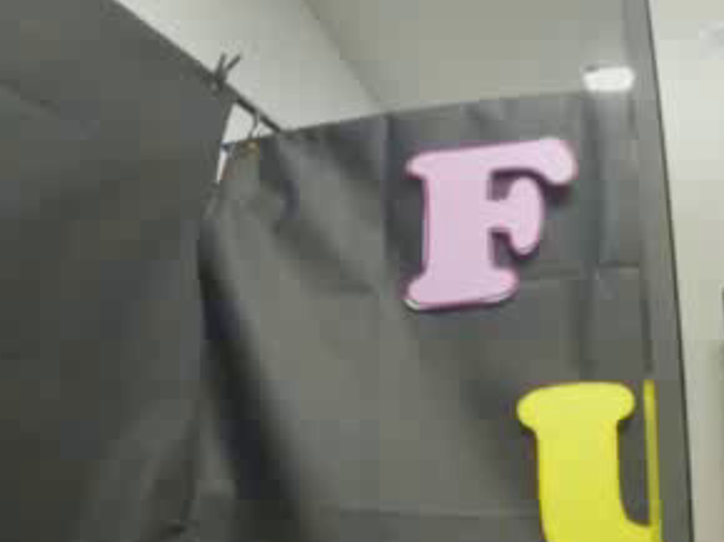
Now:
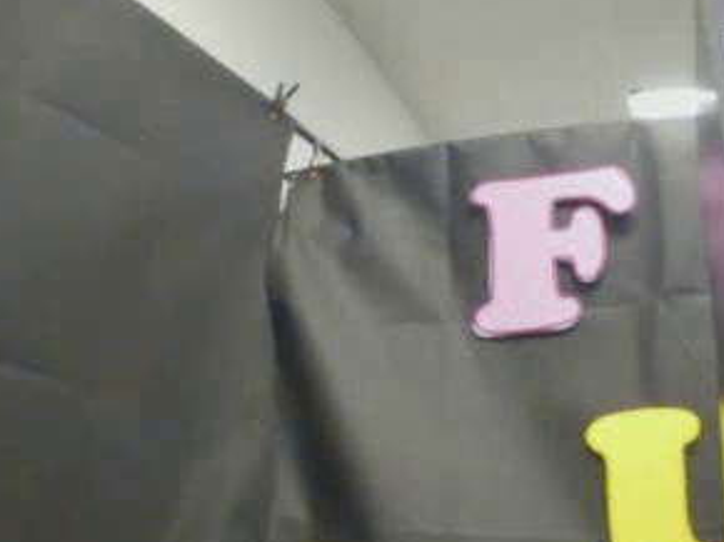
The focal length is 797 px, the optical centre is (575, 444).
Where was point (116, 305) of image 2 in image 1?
[37, 276]
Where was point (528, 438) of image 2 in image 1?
[459, 413]
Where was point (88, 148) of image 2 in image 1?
[15, 119]
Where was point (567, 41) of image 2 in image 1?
[542, 16]
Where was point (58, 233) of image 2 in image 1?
out of view
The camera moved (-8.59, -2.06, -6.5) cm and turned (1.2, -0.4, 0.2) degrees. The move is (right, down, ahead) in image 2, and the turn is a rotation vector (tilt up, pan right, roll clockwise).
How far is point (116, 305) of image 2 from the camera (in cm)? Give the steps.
Match in image 1: (37, 276)
Lens distortion: too large to triangulate
Depth ~ 94.3 cm
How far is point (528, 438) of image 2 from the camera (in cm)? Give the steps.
Match in image 1: (459, 413)
Lens distortion: small
Corrected for the turn = (459, 413) rotated by (-1.2, 0.4, -0.2) degrees = (465, 430)
Shift in x = 465 - 528 = -63 px
Pixels from centre = 465 - 575 = -110 px
Depth = (focal length * move right - pixels from centre * move ahead) / shift = (797 * (-8.59) - (-110) * (-6.5)) / (-63) = (-6846.23 - 715) / (-63) = -7561.23 / (-63) = 120.0 cm
